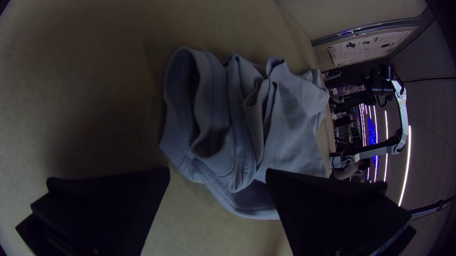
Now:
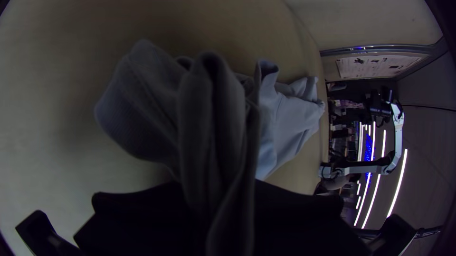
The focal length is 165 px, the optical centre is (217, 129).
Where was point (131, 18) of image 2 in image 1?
[109, 21]
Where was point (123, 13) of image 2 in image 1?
[100, 17]
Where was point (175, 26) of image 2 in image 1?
[158, 25]
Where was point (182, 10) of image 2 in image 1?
[164, 8]
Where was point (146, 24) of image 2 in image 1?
[126, 25]
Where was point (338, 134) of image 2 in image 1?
[340, 122]
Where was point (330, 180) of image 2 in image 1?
[340, 170]
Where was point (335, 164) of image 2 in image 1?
[344, 153]
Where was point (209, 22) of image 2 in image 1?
[195, 18]
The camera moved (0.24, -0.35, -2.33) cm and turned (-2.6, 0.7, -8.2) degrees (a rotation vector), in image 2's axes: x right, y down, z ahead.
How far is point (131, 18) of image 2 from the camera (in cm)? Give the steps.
Match in image 1: (109, 21)
Lens distortion: too large to triangulate
Depth by eye ≈ 10.7 cm
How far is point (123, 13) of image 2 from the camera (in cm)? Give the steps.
Match in image 1: (100, 17)
Lens distortion: too large to triangulate
Depth by eye ≈ 10.1 cm
